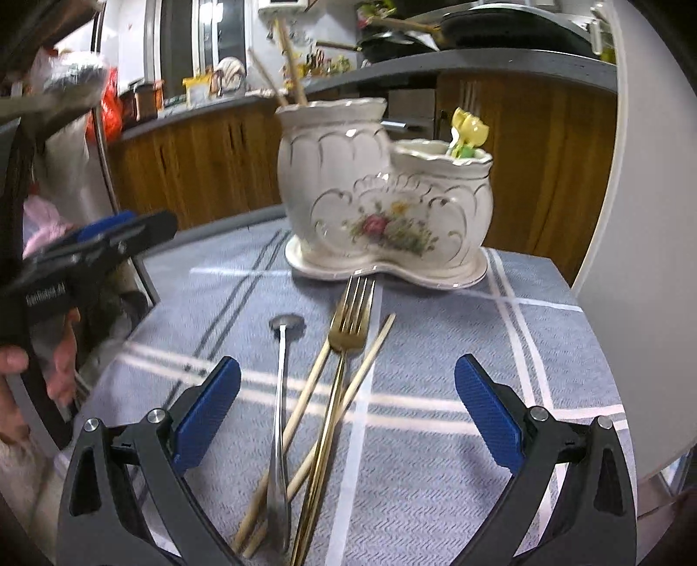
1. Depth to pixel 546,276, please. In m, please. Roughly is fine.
It's 0.24 metres away.
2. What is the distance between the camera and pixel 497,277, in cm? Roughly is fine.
Somewhere near 24 centimetres.
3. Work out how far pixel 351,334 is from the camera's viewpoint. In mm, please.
The depth is 192 millimetres.
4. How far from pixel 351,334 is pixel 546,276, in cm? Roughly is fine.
~23 centimetres
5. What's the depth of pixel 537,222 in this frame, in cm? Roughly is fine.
Pixel 537,222 sits about 36 centimetres away.
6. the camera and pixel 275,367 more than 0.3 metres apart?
No.
